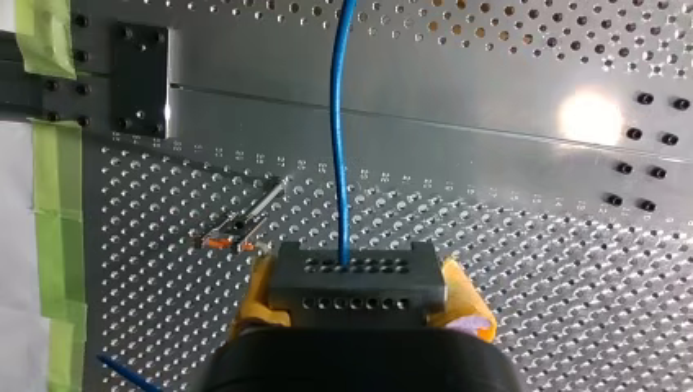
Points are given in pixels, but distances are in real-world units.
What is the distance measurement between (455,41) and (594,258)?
0.785 ft

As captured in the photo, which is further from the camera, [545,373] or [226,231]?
[545,373]

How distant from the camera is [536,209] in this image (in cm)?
45.5

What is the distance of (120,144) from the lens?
0.474 metres

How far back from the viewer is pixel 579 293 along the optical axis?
1.565ft

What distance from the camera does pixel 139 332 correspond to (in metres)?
0.531

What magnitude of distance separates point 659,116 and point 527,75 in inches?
4.67

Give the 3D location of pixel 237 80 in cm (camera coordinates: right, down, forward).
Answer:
(-10.1, -11.7, 44.7)

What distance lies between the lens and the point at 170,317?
1.719 ft

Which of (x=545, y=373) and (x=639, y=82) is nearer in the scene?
(x=639, y=82)

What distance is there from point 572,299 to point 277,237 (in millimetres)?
294

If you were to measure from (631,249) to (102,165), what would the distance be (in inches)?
20.05

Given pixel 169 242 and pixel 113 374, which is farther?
pixel 113 374

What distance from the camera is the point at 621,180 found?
1.447 ft

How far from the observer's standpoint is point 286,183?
0.470 meters

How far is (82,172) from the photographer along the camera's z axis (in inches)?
19.12

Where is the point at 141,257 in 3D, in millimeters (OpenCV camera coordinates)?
(-212, 49, 506)

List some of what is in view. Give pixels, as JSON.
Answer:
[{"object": "dark connector block", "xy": [357, 285]}, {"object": "blue cable", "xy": [339, 147]}]
